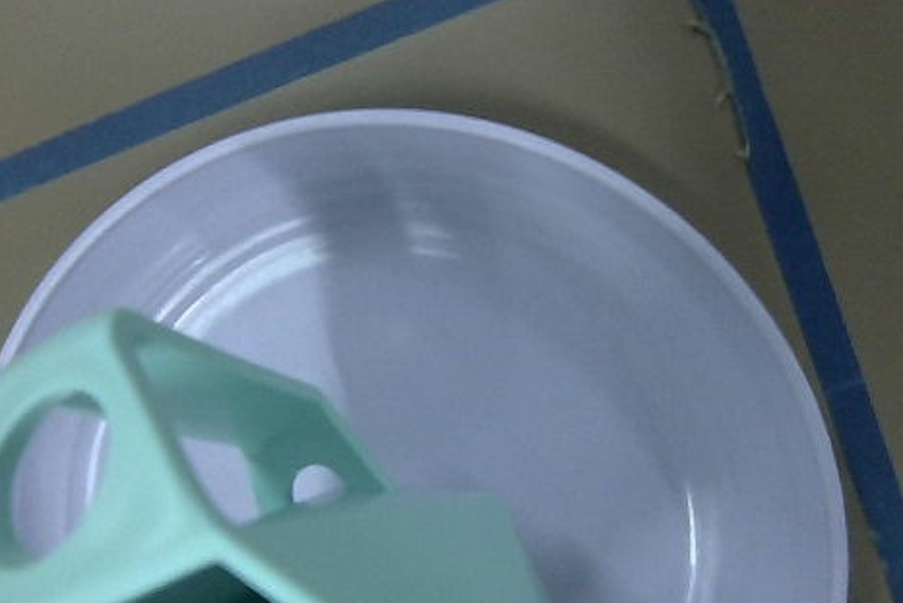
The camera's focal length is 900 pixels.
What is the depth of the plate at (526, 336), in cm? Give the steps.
True size: about 17.6 cm
Opposite edges: (151, 178), (846, 576)
Size in the image = sqrt((846 - 151)^2 + (576 - 178)^2) = 801 px
Distance from the camera = focal length * true size / size in the image = 900 * 17.6 / 801 = 19.8 cm
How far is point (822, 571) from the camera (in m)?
0.198
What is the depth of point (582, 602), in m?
0.220
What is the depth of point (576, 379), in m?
0.214
